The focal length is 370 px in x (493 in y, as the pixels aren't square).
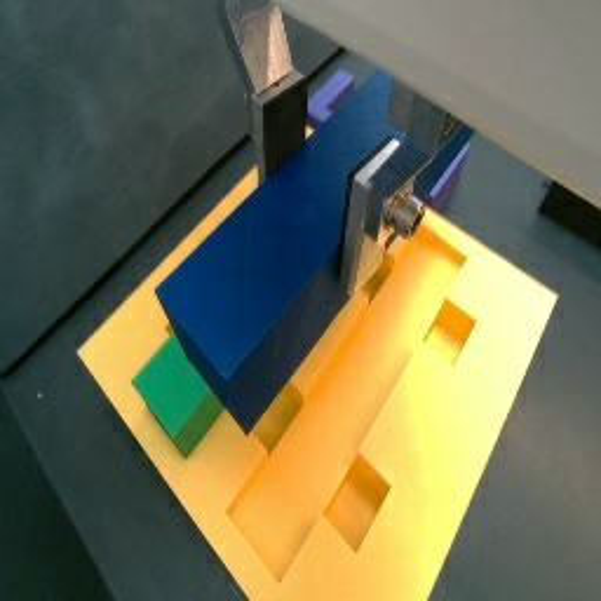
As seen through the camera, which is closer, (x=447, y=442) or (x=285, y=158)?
(x=285, y=158)

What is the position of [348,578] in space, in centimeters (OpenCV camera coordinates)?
(2.8, 10.3, 18.2)

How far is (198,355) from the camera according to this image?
11.7cm

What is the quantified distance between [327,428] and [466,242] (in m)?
0.145

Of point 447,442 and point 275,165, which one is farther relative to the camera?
point 447,442

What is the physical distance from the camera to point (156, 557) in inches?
9.39

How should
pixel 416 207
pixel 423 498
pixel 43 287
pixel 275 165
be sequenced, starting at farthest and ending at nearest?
pixel 43 287 → pixel 423 498 → pixel 275 165 → pixel 416 207

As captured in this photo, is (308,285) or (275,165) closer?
(308,285)

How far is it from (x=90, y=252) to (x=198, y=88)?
0.528 feet

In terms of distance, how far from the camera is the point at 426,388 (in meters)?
0.222

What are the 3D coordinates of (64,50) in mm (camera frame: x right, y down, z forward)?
(-193, -160, 307)

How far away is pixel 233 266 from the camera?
12.2 centimetres

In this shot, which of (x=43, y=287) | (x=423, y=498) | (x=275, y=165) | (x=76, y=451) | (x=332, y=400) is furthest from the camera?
(x=43, y=287)

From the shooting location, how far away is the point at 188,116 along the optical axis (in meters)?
0.366

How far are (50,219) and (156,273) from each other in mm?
118

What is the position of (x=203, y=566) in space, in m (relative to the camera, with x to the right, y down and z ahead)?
(-0.058, 0.128, 0.235)

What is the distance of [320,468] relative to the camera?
0.215 metres

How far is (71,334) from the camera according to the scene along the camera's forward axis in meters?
0.315

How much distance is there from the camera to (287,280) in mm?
120

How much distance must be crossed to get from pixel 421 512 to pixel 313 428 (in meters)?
0.069

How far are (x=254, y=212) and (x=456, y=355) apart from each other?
0.612ft

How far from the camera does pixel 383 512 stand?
7.65 inches

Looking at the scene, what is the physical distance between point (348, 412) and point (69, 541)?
191 mm
